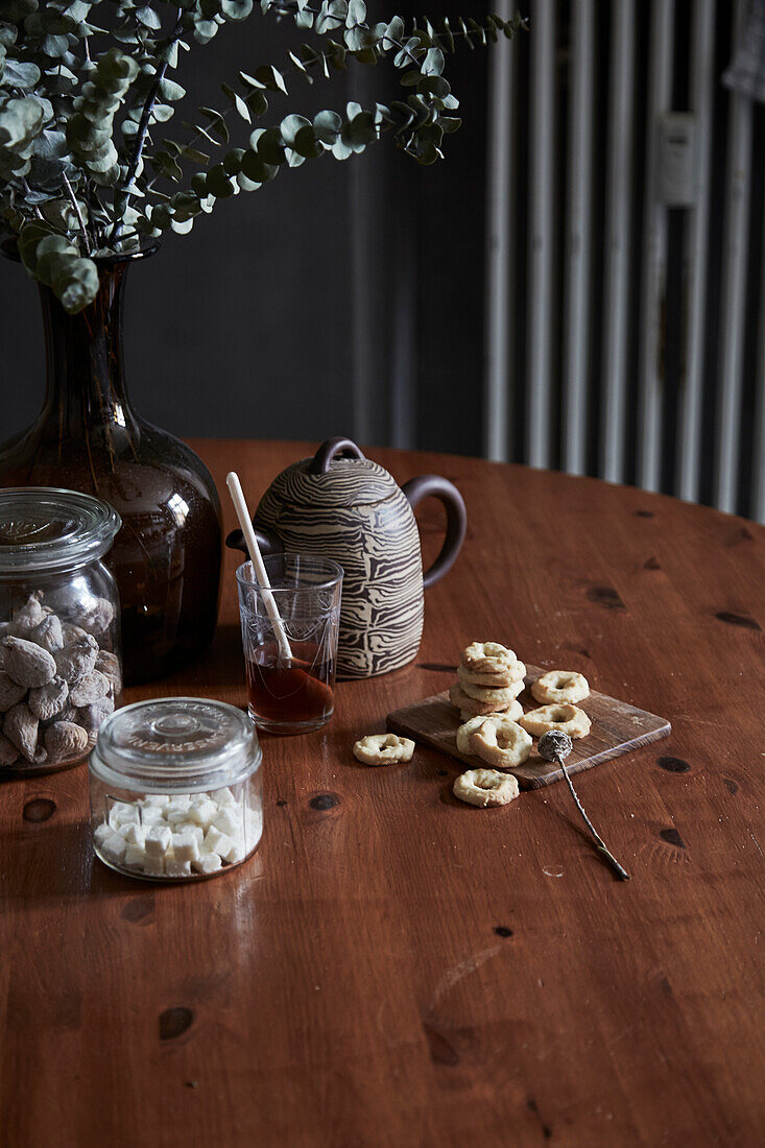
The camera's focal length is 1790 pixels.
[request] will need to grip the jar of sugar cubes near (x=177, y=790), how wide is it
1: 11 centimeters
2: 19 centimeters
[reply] 1
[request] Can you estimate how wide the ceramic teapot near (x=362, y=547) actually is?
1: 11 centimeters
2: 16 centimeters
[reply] 2
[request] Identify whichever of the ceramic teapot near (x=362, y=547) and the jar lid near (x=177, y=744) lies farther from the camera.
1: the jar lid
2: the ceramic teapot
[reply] 2
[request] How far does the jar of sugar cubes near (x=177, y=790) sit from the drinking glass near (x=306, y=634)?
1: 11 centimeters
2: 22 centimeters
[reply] 2
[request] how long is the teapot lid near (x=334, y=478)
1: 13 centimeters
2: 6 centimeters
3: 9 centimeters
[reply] 3
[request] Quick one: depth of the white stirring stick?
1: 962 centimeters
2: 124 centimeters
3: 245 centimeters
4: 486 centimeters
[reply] 2
